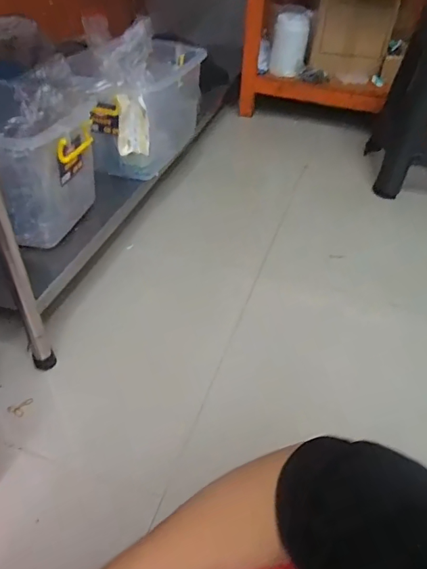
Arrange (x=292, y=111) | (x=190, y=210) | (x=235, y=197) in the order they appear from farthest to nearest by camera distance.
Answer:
(x=292, y=111)
(x=235, y=197)
(x=190, y=210)

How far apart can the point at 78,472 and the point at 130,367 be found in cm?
26.3

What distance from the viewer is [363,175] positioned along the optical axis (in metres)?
1.524

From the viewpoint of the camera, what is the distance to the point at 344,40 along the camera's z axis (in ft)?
5.425

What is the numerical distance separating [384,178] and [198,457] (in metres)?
1.045

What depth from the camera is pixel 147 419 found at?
3.276 feet

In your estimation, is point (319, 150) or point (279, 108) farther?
point (279, 108)

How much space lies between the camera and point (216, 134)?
1.609m

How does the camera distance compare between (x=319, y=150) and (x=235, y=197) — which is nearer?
(x=235, y=197)

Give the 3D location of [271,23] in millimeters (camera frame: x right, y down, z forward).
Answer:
(207, -924, 1645)

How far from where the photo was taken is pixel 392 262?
1562 mm

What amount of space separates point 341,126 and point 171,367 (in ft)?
3.758

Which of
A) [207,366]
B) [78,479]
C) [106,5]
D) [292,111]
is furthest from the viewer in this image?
[106,5]

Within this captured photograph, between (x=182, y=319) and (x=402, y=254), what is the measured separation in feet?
2.856

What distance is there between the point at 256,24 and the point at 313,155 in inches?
20.32

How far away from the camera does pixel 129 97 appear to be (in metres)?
0.986

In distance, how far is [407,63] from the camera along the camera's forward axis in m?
1.430

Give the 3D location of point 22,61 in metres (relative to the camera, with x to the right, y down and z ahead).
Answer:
(-0.527, -0.614, 1.285)

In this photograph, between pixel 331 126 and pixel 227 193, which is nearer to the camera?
pixel 227 193

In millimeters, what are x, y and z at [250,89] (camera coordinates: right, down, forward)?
(140, -741, 1755)

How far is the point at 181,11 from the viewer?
218.0 centimetres

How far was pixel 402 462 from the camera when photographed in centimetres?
30.7

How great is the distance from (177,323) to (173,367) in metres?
0.116
